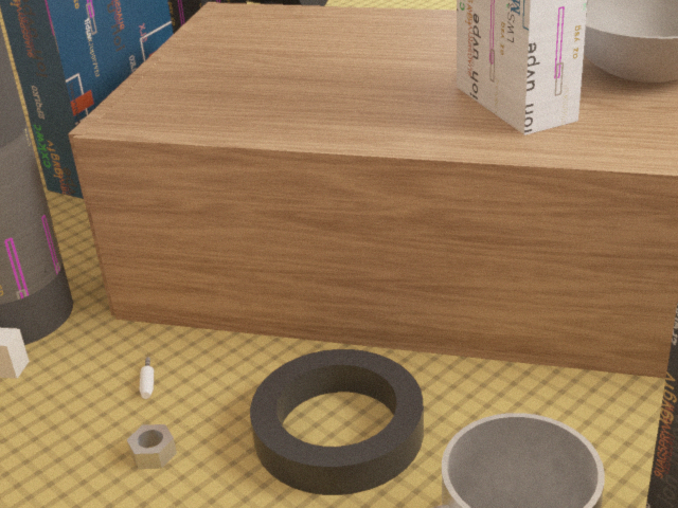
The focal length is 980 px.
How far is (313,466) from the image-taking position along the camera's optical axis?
575 mm

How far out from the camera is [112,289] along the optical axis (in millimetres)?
733

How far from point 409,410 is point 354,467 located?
0.185 feet

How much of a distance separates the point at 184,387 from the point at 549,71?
32.2 cm

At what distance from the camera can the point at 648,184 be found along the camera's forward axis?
579mm

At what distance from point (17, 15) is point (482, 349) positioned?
18.84 inches

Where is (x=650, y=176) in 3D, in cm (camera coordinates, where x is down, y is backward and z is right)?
(-4.6, -57.6, 18.4)

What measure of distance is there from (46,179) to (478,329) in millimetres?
462

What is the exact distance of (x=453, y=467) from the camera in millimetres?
512

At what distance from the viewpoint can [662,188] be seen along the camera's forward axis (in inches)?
22.77

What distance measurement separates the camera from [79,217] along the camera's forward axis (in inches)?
34.76

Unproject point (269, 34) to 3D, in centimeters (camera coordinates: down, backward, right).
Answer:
(-18.1, -80.7, -5.7)

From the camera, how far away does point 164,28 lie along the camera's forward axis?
94.3cm

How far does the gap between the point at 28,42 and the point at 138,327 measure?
0.914 ft

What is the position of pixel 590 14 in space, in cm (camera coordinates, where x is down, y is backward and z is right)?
(-17.9, -72.7, 18.7)

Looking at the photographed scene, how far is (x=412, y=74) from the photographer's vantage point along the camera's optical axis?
0.720 meters

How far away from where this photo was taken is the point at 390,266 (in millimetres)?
659
